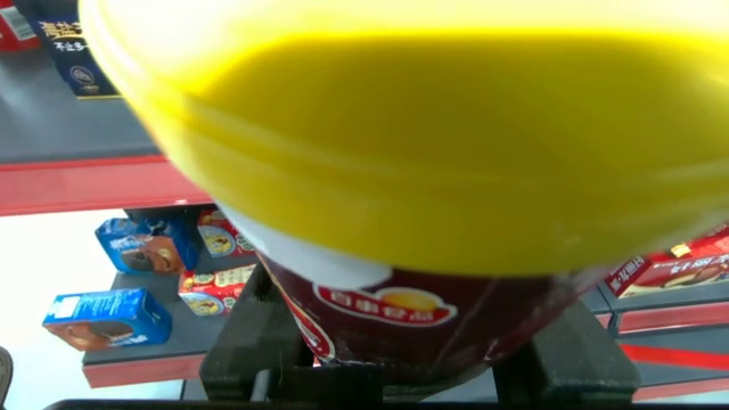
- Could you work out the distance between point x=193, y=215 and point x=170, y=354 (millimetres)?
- 222 mm
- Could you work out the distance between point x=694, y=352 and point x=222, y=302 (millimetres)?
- 827 mm
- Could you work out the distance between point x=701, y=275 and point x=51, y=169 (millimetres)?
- 881 mm
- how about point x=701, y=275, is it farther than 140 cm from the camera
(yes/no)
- no
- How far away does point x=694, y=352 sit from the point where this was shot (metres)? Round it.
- 0.67 m
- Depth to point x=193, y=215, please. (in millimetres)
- 638 mm
